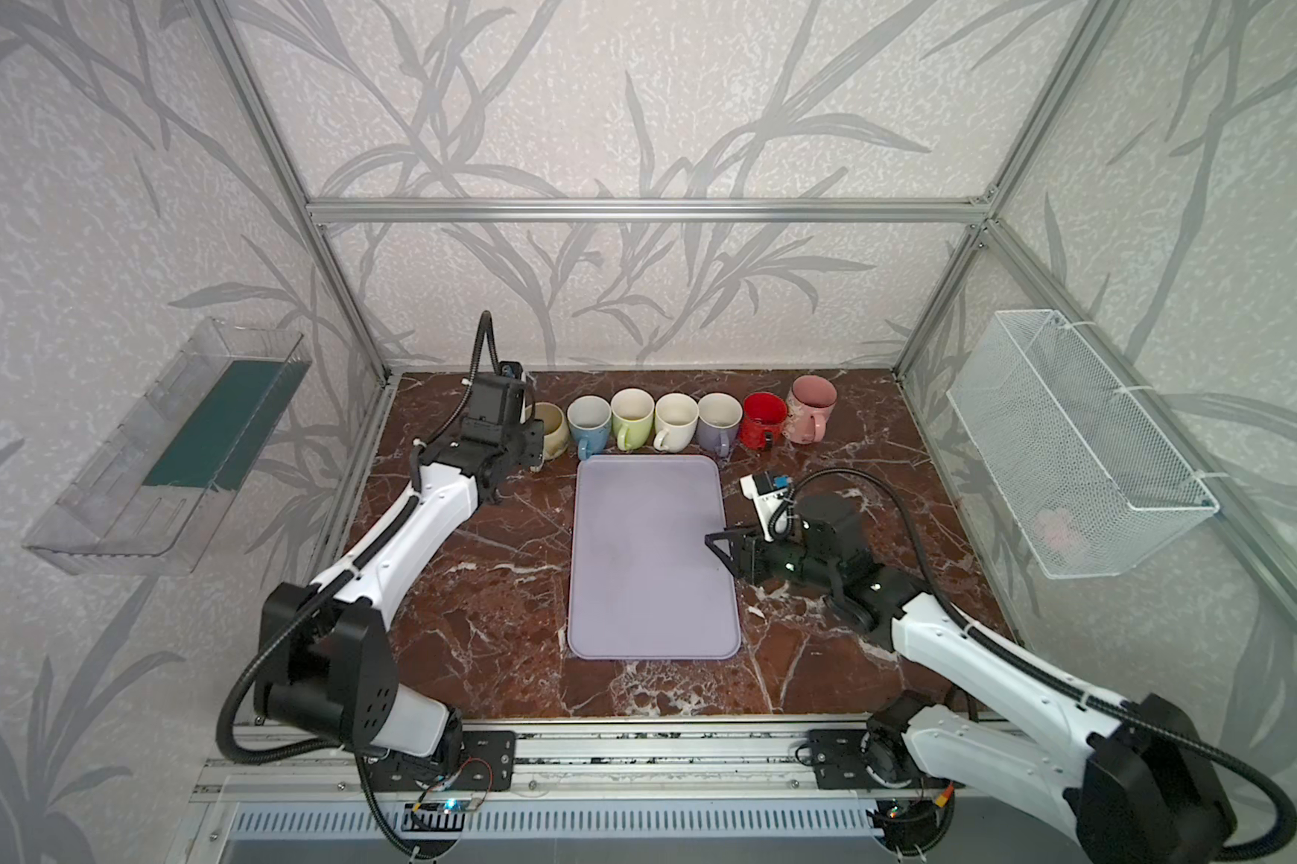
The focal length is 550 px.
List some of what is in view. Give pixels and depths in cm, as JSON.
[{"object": "white mug", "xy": [676, 414], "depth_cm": 107.6}, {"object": "blue mug", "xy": [589, 416], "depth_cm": 105.5}, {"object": "lavender mug", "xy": [720, 413], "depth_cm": 107.9}, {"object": "aluminium cage frame", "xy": [321, 211], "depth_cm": 95.9}]
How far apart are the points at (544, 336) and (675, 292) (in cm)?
30.3
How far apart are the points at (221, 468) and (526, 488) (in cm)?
51.1
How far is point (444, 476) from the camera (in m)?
0.58
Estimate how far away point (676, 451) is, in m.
1.09
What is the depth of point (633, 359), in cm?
127.0
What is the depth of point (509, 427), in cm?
67.9
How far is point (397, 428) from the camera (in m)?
1.15
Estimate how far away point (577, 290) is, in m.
1.13
